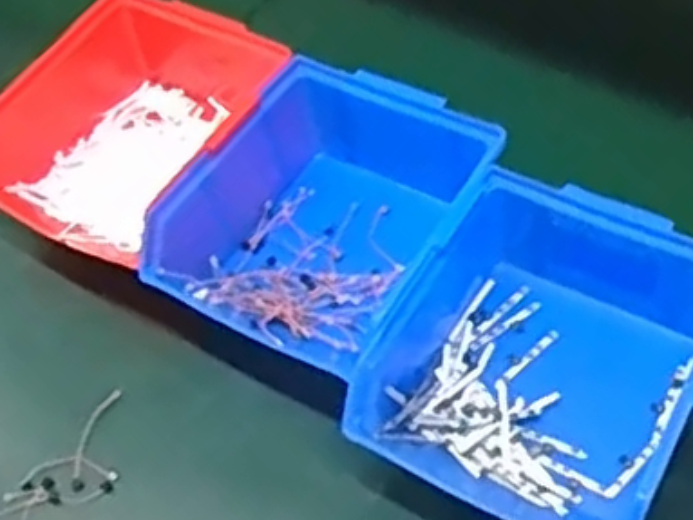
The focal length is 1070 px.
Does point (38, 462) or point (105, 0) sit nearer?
point (38, 462)

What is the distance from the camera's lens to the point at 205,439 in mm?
485

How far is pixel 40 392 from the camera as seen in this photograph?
510 mm

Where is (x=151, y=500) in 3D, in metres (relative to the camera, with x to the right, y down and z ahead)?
(-0.085, 0.105, 0.474)

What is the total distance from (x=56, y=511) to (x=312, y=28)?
35.1 centimetres

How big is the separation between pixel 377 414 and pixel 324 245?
4.66 inches

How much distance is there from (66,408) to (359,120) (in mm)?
205

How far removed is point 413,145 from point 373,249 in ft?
0.238

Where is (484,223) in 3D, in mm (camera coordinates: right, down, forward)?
(68, -18, 524)

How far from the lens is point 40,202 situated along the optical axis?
56.9cm

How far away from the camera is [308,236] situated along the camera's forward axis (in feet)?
1.777

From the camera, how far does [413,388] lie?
18.89 inches

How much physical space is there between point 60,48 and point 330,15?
190mm

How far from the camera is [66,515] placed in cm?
47.3

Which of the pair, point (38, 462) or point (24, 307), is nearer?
point (38, 462)

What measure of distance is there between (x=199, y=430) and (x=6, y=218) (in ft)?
0.568

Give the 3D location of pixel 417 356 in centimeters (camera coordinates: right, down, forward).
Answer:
(3.2, 4.3, 48.8)

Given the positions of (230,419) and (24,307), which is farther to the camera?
(24,307)

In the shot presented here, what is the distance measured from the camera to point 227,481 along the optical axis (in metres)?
0.473

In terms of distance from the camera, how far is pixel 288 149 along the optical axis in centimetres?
56.4

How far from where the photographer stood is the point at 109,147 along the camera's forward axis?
58.5 centimetres
